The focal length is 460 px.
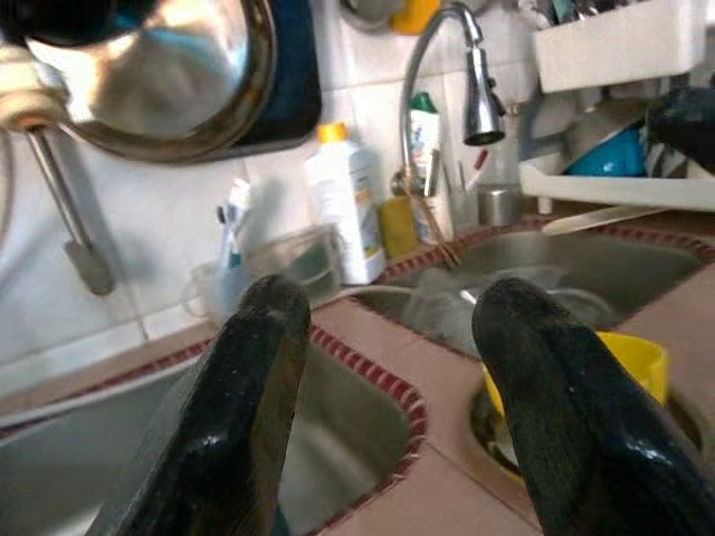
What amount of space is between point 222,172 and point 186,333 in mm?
227

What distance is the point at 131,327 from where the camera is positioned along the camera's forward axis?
592 millimetres

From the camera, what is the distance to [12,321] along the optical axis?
0.52 metres

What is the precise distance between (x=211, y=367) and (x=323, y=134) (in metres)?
0.59

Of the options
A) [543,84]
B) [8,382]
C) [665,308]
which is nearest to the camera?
[665,308]

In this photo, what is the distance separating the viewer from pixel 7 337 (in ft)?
1.71

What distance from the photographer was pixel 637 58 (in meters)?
0.62

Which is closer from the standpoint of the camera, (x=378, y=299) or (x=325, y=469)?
(x=325, y=469)

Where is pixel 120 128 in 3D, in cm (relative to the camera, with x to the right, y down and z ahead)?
(-26.2, -15.1, 49.1)

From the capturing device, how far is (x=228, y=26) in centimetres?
49.4

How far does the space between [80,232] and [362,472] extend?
42.0 centimetres

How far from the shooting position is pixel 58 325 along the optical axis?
1.790 feet

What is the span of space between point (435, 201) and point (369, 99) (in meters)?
0.20

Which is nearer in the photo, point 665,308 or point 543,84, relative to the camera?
point 665,308

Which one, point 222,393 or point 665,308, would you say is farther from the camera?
point 665,308

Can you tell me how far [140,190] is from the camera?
22.32 inches

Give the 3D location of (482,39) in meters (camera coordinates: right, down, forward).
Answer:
(0.157, -0.289, 0.569)

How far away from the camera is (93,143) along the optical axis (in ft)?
1.68

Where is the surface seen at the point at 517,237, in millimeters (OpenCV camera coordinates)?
(287, -52, 810)

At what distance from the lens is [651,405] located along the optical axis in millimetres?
62

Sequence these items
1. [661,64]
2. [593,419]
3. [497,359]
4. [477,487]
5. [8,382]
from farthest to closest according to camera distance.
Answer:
[661,64] > [8,382] > [477,487] > [497,359] > [593,419]

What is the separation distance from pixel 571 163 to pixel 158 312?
73.7 centimetres

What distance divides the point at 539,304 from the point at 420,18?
74.8cm
